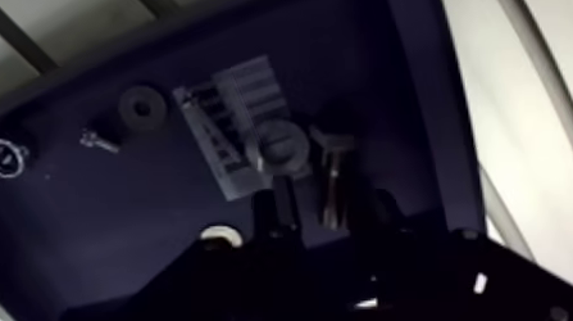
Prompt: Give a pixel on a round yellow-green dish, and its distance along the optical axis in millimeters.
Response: This photo doesn't show any round yellow-green dish.

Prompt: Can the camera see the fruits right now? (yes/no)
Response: no

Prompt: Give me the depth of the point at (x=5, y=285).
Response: 194 mm

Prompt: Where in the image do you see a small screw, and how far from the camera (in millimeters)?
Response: (x=98, y=139), 170 mm

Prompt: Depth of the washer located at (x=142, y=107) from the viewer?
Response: 171 mm

